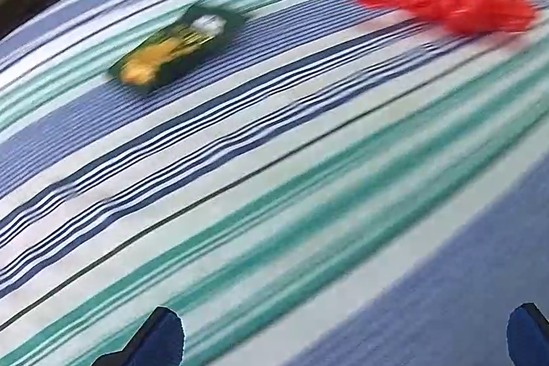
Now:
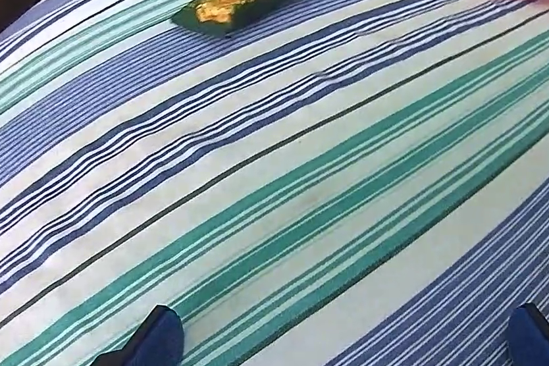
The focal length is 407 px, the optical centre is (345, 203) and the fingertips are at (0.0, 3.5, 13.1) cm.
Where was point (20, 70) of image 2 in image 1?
out of view
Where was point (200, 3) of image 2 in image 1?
[128, 60]
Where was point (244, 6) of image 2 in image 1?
[169, 63]
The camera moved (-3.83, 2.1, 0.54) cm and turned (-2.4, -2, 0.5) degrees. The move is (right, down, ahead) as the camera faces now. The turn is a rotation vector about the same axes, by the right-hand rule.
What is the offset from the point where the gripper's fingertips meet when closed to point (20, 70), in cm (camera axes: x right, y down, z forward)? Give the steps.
Match in image 1: out of view, so can't triangulate
Estimated depth ≈ 19.6 cm
Right of the camera ≈ -21.9 cm
Down from the camera ≈ -8.9 cm
Offset = (right, down, depth) − fingertips = (-21.9, -8.9, 19.6) − (0.0, 3.5, 13.1) = (-21.9, -12.4, 6.5) cm
Is that point where the fingertips would close? no
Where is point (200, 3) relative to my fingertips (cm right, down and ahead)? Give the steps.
Match in image 1: (128, 60)
Lens distortion: too large to triangulate
Estimated depth ≈ 19.4 cm
Right of the camera ≈ -8.0 cm
Down from the camera ≈ -11.0 cm
Offset = (right, down, depth) − fingertips = (-8.0, -11.0, 19.4) − (0.0, 3.5, 13.1) = (-8.0, -14.5, 6.3) cm
Is that point where the fingertips would close? no
